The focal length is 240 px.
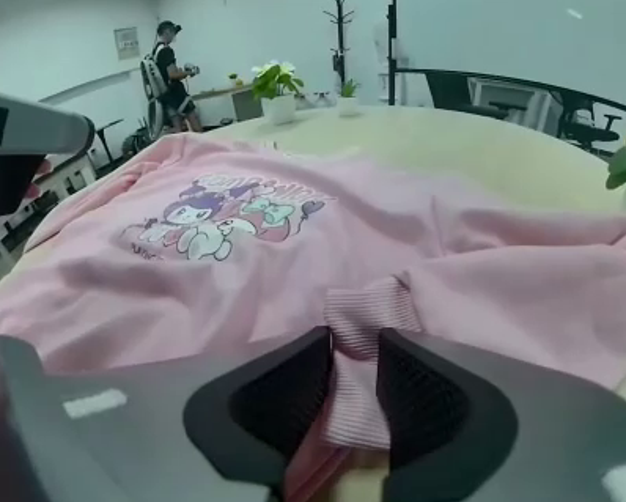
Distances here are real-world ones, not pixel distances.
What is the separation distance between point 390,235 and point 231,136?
0.489 meters

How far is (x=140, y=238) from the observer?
0.692ft

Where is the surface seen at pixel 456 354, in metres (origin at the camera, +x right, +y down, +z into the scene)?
(0.050, 0.040, 0.075)

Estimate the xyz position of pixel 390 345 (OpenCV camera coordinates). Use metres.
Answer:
(0.032, 0.041, 0.096)

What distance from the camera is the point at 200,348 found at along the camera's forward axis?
5.59 inches

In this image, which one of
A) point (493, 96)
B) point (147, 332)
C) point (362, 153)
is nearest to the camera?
point (147, 332)

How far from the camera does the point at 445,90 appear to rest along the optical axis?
0.989 metres

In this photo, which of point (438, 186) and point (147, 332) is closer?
point (147, 332)

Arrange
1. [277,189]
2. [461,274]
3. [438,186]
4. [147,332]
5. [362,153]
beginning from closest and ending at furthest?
[461,274] < [147,332] < [438,186] < [277,189] < [362,153]

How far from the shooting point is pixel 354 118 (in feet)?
1.640

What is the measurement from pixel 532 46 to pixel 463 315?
3.362 ft

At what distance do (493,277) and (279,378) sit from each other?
4.55 inches

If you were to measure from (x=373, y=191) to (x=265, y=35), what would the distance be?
3752mm

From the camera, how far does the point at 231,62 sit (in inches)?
116.56

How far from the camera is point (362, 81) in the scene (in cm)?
238.5

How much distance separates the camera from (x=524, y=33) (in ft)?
1.328

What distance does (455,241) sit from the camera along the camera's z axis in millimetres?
136

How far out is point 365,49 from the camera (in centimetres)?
212.5

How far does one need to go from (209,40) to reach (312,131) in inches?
166.44

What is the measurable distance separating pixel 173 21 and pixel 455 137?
17.420 feet

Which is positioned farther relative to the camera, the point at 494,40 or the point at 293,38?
the point at 293,38

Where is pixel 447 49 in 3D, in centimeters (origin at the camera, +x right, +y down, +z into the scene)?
(52.3, -81.4, 65.6)

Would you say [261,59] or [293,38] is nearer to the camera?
[293,38]
